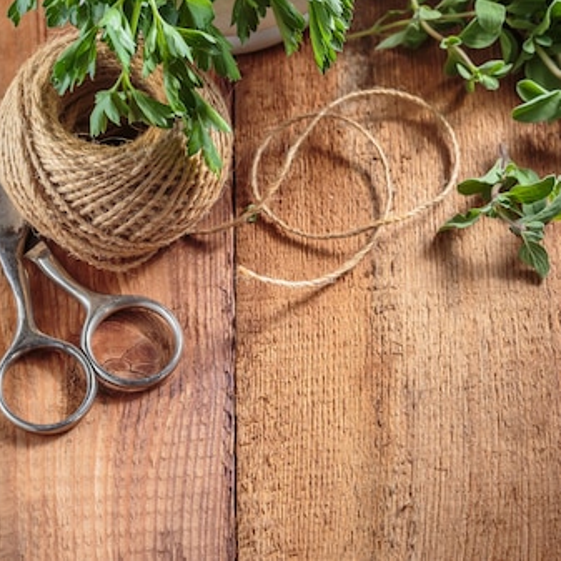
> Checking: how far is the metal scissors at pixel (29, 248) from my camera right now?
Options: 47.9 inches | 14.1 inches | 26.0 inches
26.0 inches
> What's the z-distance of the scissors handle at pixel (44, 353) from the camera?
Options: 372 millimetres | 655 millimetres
655 millimetres
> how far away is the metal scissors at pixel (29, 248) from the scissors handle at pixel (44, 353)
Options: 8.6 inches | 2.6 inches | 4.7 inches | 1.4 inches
1.4 inches
